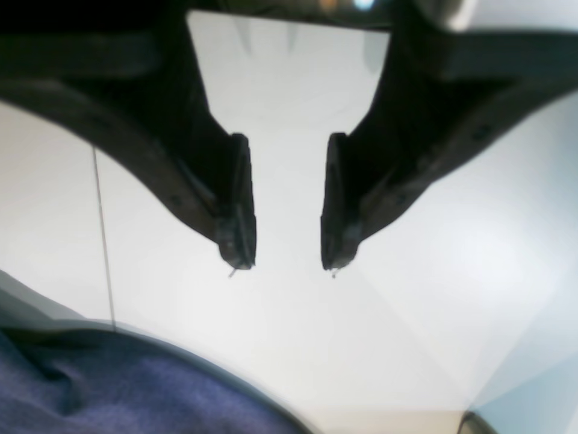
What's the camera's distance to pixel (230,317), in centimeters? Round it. 27
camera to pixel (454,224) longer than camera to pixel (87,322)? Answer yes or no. Yes
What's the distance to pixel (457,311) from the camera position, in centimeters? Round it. 32
